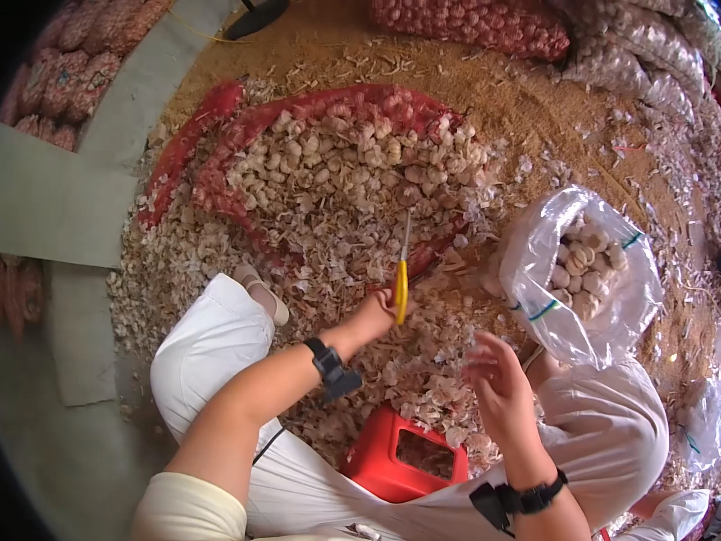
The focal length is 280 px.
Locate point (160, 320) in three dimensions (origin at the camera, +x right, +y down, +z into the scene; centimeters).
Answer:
(-83.2, 19.8, 91.7)

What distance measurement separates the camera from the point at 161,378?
315 millimetres

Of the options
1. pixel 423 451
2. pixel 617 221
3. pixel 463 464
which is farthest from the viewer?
pixel 423 451

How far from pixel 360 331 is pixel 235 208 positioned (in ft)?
1.96

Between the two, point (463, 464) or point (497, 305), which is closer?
point (463, 464)

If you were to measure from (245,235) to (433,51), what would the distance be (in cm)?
92.5

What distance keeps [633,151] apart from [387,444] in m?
1.16

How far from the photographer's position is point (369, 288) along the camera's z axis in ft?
2.29

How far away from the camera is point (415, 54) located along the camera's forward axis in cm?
76.4

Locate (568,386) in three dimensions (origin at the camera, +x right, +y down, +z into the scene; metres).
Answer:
(0.369, 0.210, 0.364)

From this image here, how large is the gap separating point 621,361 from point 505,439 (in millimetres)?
309

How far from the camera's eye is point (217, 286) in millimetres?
518

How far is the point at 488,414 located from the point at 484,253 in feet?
1.56

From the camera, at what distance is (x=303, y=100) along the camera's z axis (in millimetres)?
674

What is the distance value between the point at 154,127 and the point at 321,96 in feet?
3.61

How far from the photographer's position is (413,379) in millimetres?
630

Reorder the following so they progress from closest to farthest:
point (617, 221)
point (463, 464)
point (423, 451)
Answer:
point (617, 221) < point (463, 464) < point (423, 451)

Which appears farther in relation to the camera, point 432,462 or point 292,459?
point 432,462

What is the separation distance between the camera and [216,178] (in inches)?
28.27

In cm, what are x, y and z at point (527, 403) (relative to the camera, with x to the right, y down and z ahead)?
(16.8, 13.7, 22.3)

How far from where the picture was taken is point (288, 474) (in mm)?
311

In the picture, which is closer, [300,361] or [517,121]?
[300,361]

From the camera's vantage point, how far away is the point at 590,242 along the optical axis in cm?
38.6
